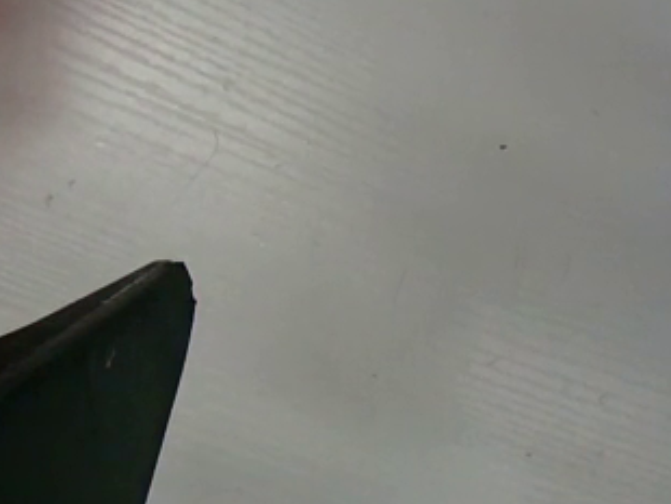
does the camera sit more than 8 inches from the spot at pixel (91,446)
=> No
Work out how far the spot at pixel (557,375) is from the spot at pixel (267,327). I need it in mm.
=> 87 millimeters
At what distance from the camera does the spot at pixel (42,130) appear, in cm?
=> 25.3 centimeters
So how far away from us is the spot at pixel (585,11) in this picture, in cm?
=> 26.9 centimeters
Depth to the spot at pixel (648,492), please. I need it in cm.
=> 25.2 centimeters
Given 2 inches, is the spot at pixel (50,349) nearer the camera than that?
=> No
